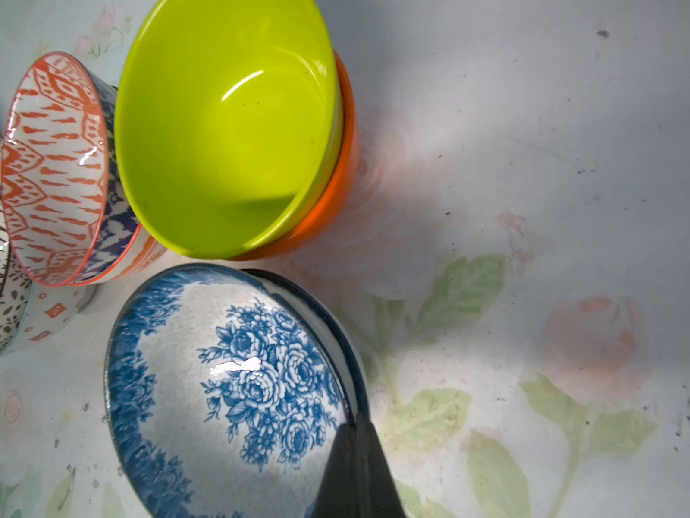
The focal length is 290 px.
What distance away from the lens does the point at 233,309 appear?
13.6cm

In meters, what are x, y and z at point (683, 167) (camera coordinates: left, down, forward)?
(-0.156, -0.039, 0.134)

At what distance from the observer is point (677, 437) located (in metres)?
0.124

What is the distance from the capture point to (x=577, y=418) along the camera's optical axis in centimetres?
13.6

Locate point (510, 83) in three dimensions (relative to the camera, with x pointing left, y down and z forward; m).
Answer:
(-0.091, -0.090, 0.162)

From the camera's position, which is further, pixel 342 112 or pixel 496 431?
pixel 496 431

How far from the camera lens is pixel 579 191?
5.74 inches

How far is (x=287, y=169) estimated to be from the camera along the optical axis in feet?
0.496

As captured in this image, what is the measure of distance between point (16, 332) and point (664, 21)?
1.325 ft

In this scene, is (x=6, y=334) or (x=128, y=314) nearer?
(x=128, y=314)

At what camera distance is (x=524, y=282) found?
14.9 centimetres

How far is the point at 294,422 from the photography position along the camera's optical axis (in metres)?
0.131

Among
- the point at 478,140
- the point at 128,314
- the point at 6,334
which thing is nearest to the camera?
the point at 128,314

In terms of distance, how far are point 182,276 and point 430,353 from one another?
129 millimetres

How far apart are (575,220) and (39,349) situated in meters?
0.431

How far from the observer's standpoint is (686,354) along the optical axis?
4.95 inches

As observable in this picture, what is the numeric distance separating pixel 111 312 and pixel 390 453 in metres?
0.246

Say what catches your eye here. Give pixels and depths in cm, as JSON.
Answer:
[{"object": "paler bowl", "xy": [52, 314], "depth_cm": 20.7}]
